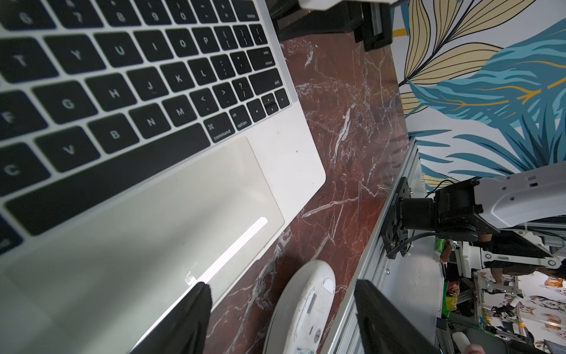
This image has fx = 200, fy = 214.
How far ahead of the fingertips is the white oval mouse, measured along the gripper's pointing direction, in mm? Digits only.
36
Horizontal alignment with the white oval mouse requires moving which way, left or right?
right
How far must the arm move sideways so the gripper is aligned with the slim silver laptop, in mm?
left by 6
Guess how far the slim silver laptop is from the lens. (Unit: mm) Digits only.
189
